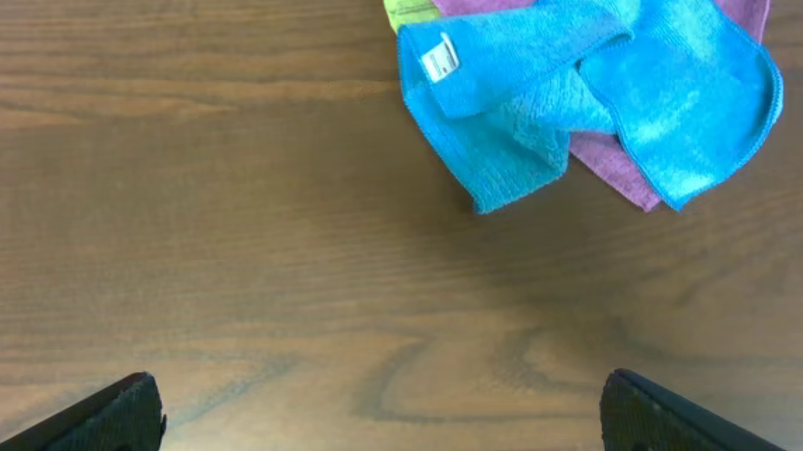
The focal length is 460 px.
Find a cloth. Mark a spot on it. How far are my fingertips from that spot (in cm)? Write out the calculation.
Where the fingertips would meet: pixel (373, 408), depth ≈ 9.5 cm
Cloth: pixel (626, 62), depth ≈ 33.2 cm
Forward = object depth − fingertip depth = 33.2 − 9.5 = 23.7 cm
Right of the fingertips ≈ 18.5 cm
Down from the fingertips ≈ -16.6 cm
Total distance = √(forward² + right² + down²) = √(23.7² + 18.5² + (-16.6)²) = 34.3 cm
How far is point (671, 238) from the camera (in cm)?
32.4
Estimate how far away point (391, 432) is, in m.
0.278
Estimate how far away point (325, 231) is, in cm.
31.0
